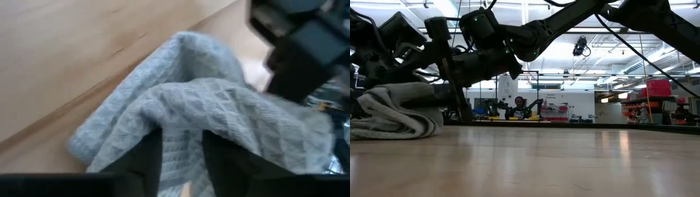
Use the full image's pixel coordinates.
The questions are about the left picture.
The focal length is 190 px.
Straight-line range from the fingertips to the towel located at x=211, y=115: 3.3 centimeters.
